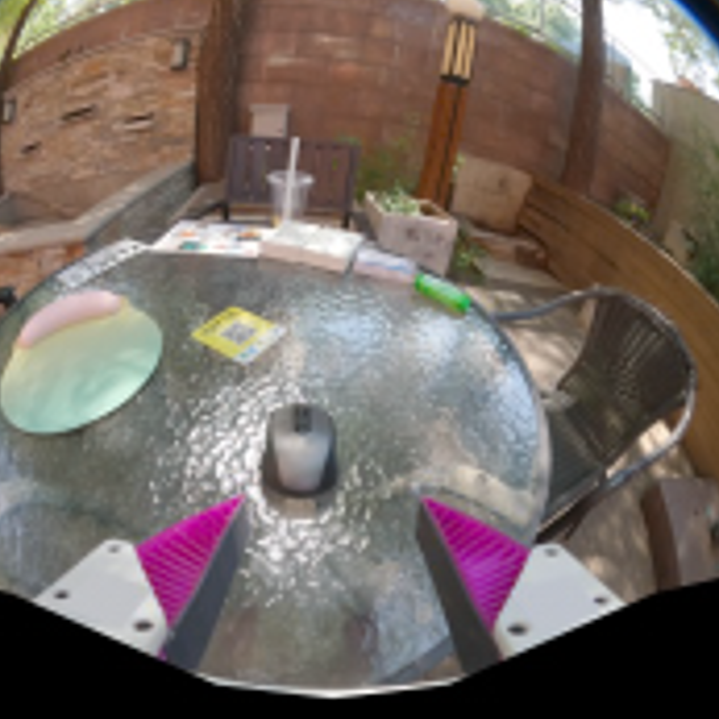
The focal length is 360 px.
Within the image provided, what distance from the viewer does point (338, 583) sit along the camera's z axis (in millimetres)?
222

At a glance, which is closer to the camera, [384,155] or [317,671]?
[317,671]

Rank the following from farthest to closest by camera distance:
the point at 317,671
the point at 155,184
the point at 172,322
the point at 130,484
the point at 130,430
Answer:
the point at 155,184, the point at 172,322, the point at 130,430, the point at 130,484, the point at 317,671

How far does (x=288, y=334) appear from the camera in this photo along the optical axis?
43.4cm

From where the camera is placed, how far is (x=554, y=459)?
816mm

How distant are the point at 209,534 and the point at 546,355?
86.15 inches

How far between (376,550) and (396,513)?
39mm

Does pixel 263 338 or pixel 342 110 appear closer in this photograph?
pixel 263 338

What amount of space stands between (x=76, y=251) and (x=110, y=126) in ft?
6.911

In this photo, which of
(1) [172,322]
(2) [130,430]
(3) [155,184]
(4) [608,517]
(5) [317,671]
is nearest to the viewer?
(5) [317,671]

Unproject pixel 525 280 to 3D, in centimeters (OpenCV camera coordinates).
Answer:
(140.1, -66.3, 277.9)

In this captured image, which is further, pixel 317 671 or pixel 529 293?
pixel 529 293

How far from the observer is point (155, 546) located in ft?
0.296

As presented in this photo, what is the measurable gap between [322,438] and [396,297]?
1.049ft

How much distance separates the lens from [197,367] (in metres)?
0.362

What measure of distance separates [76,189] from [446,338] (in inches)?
154.93

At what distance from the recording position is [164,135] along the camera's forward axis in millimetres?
2443

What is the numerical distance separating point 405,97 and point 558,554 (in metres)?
3.692

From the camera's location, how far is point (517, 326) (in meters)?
2.144

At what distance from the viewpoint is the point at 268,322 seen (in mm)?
445

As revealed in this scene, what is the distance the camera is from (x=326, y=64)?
96.63 inches

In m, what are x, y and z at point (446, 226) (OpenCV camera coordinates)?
(0.468, -0.701, 1.798)

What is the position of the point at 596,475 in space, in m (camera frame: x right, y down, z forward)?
(0.653, 0.308, 0.794)
